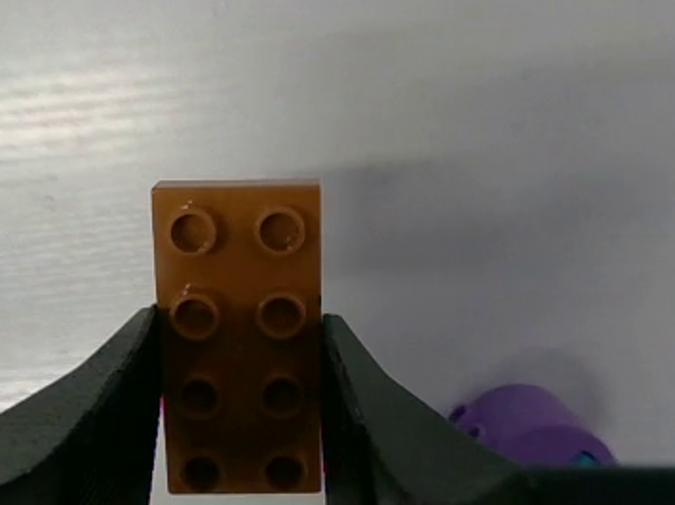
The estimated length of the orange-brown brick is 5.8cm.
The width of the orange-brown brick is 2.8cm.
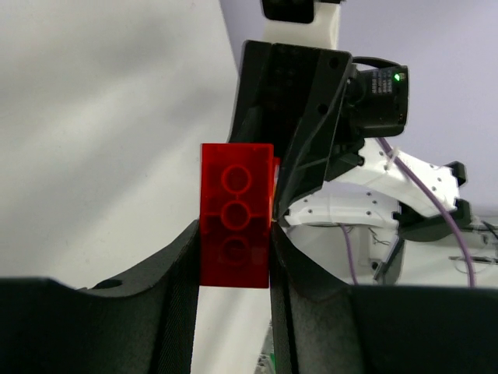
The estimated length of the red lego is 6.2cm.
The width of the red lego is 3.0cm.
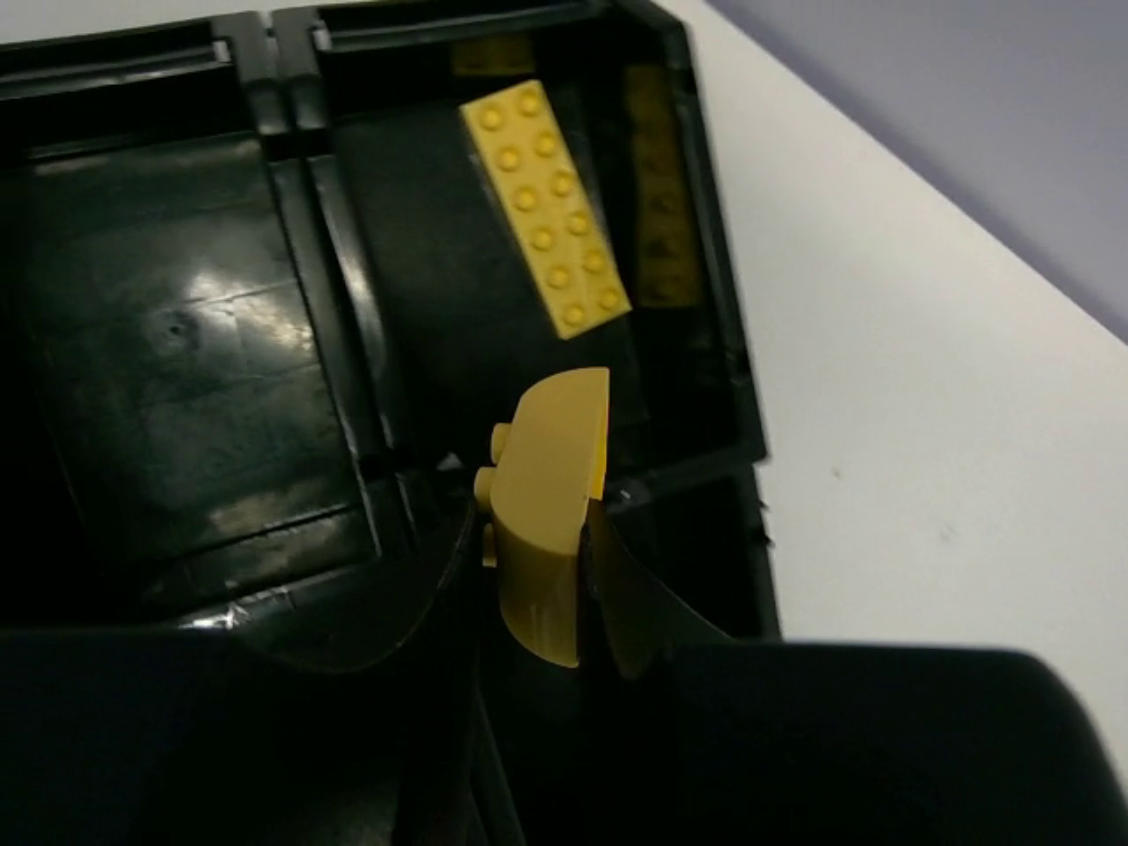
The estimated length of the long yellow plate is 9.2cm.
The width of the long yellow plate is 3.1cm.
